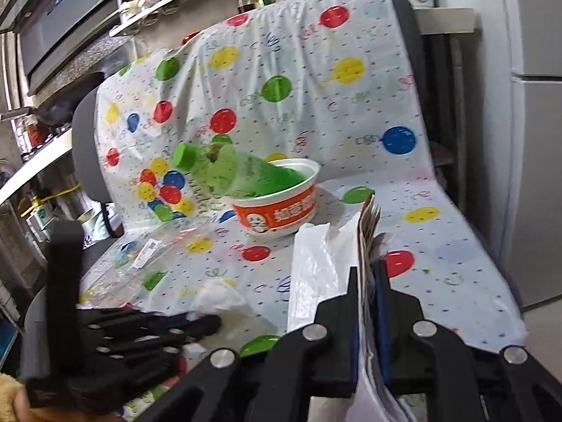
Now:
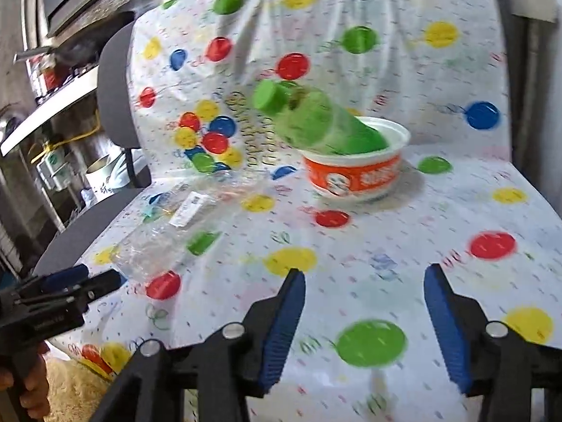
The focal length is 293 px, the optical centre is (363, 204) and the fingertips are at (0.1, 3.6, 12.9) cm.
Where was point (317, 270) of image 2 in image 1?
[234, 298]
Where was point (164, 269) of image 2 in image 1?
[124, 302]
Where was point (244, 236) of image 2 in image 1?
[185, 272]
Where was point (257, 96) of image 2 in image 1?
[174, 156]
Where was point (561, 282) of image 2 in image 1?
[457, 294]
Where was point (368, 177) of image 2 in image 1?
[281, 214]
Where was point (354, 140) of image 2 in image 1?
[265, 183]
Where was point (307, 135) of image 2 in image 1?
[227, 182]
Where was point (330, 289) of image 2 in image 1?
[242, 313]
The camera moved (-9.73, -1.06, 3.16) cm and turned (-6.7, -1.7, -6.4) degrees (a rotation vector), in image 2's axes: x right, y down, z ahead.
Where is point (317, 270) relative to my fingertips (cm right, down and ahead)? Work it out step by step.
Match in image 1: (234, 298)
Lens distortion: too large to triangulate
Depth ≈ 26.9 cm
Right of the camera ≈ -4.3 cm
Down from the camera ≈ 6.2 cm
From the fingertips = (right, down, depth) − fingertips = (-4.3, 6.2, 26.9) − (0.1, 3.6, 12.9) = (-4.4, 2.6, 14.0) cm
Between the fingers? no
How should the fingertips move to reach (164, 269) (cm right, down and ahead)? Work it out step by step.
Match in image 1: (124, 302)
Lens distortion: too large to triangulate
Depth ≈ 25.9 cm
Right of the camera ≈ -21.6 cm
Down from the camera ≈ 7.1 cm
From the fingertips = (right, down, depth) − fingertips = (-21.6, 7.1, 25.9) − (0.1, 3.6, 12.9) = (-21.7, 3.5, 13.0) cm
Between the fingers? no
